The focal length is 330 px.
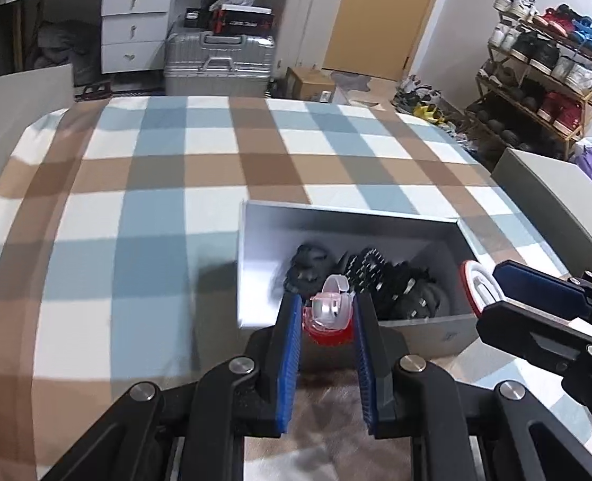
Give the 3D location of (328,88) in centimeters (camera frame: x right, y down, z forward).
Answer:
(13.9, -69.6, 138.2)

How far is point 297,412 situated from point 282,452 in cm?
2.9

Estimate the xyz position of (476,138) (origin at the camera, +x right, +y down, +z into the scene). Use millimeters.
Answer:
(985, -556, 1531)

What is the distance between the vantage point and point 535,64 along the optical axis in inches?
39.54

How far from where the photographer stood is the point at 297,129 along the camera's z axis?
17.50 inches

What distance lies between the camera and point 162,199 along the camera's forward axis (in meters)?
0.30

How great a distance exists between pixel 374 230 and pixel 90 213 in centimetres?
25.9

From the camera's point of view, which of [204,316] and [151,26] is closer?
[204,316]

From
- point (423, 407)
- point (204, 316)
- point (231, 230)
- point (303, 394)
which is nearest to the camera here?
point (423, 407)

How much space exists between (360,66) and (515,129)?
1.26 m

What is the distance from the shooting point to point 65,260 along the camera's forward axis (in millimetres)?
225

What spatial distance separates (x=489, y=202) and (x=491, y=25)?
1889mm

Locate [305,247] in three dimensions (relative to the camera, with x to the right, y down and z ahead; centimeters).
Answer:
(0.7, 0.5, 24.8)

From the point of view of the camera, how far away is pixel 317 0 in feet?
4.12

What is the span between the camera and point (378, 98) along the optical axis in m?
1.85

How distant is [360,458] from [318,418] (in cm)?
3.9

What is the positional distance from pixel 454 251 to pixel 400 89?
2.13m

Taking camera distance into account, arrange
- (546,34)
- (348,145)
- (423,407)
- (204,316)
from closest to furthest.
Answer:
1. (423,407)
2. (204,316)
3. (348,145)
4. (546,34)

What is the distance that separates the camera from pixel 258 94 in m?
1.37

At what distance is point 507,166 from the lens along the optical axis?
0.48m

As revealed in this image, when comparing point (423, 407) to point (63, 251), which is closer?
point (423, 407)

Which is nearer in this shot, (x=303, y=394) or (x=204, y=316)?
(x=303, y=394)

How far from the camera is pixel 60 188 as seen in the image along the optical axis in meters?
0.28
